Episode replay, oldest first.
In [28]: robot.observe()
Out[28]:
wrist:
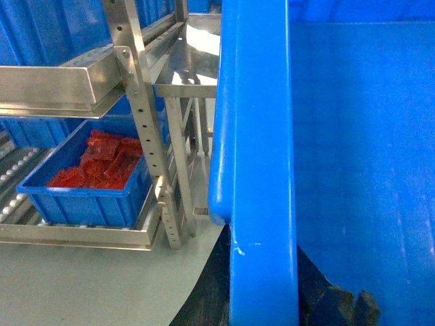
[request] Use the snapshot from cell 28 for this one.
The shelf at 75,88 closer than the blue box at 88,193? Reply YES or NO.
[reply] YES
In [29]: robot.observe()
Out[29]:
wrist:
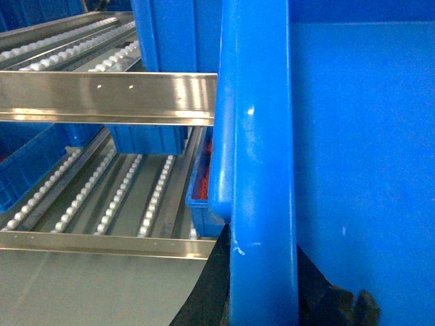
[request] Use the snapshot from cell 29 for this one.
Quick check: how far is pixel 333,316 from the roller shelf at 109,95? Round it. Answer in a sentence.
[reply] In the real scene, pixel 333,316 and the roller shelf at 109,95 are separated by 54 cm, point to point.
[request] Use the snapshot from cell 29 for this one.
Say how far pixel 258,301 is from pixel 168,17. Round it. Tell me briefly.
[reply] The distance from pixel 258,301 to pixel 168,17 is 48 cm.
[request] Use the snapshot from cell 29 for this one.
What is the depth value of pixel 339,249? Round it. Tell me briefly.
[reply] The range from the camera to pixel 339,249 is 21 cm.
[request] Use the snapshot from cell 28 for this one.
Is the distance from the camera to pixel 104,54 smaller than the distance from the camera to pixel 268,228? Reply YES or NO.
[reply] NO
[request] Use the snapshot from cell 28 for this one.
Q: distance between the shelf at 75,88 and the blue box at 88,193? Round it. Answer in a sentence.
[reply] The distance separating the shelf at 75,88 and the blue box at 88,193 is roughly 39 cm.
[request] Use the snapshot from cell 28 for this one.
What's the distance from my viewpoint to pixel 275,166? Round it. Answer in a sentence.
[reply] Relative to the camera, pixel 275,166 sits at a depth of 7 cm.
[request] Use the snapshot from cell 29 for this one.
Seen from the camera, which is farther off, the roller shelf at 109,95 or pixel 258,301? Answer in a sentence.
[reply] In terms of distance to the camera, between the roller shelf at 109,95 and pixel 258,301 the larger belongs to the roller shelf at 109,95.
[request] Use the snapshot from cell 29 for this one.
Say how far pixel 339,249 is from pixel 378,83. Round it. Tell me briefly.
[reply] Between pixel 339,249 and pixel 378,83, the distance is 16 cm.
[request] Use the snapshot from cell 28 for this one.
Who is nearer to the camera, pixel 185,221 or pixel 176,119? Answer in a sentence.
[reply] Comparing how far pixel 185,221 and pixel 176,119 are from the camera, the nearer is pixel 176,119.
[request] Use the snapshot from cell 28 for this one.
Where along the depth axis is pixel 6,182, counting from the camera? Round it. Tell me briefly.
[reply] Along the camera's viewing axis, pixel 6,182 is 113 cm out.
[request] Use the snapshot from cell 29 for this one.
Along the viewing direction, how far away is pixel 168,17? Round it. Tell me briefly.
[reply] The distance between the lens and pixel 168,17 is 44 cm.
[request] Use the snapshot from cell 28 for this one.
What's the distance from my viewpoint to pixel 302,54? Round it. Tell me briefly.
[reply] Along the camera's viewing axis, pixel 302,54 is 26 cm out.
